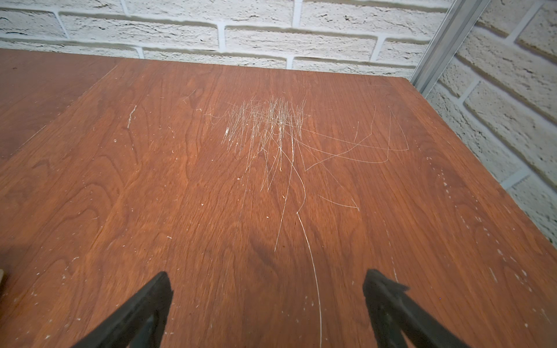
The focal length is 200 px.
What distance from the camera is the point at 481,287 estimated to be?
160mm

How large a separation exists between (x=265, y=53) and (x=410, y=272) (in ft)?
1.244

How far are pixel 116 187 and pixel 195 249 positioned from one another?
0.368ft

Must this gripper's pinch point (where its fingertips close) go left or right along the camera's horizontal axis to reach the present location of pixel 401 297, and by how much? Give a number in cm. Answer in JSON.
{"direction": "right", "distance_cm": 5.1}

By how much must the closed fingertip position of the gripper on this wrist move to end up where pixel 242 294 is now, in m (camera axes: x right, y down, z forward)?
(-0.020, 0.038, 0.054)

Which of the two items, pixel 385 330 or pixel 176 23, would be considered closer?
pixel 385 330

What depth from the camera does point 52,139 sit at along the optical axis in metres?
0.243

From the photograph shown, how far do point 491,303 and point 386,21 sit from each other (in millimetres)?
379

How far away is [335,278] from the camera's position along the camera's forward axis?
15.9 centimetres

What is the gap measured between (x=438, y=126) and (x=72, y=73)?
2.024 feet

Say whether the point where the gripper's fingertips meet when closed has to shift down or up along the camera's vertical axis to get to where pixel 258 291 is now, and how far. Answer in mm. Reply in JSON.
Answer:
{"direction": "down", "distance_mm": 37}

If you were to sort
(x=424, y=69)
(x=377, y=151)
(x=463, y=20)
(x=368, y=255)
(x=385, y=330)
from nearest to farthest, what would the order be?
(x=385, y=330) < (x=368, y=255) < (x=377, y=151) < (x=463, y=20) < (x=424, y=69)

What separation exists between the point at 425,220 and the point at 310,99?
22.3 cm

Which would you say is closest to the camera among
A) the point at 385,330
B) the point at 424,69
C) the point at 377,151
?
the point at 385,330

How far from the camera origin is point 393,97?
345 millimetres

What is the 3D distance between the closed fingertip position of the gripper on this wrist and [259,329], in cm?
6.8

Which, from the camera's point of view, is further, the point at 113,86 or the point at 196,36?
the point at 196,36

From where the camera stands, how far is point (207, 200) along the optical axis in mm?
199

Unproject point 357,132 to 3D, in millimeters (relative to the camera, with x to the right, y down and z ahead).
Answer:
(127, -52, 278)

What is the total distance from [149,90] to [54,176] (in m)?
0.172

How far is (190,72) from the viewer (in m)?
0.365

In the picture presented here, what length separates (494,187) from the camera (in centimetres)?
22.7

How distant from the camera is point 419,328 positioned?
63 mm

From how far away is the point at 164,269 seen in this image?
158mm

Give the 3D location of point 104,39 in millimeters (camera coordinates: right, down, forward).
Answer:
(-315, -234, 372)

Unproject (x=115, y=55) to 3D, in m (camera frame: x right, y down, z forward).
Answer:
(-0.307, -0.216, 0.391)

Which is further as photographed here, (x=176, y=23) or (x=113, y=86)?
(x=176, y=23)
